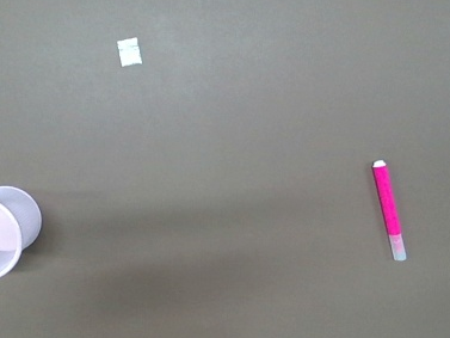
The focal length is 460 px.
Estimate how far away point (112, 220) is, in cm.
56.8
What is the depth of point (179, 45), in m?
0.54
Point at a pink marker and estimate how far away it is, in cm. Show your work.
Location: (378, 167)
Edge pixels: (378, 160), (400, 259)
Span in pixels = √((400 − 378)² + (259 − 160)²) = 101 px
Actual span ≈ 13.3 cm
Distance = focal length × actual span / span in pixels = 460 × 13.3 / 101 = 60.6 cm
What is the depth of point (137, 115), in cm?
55.0
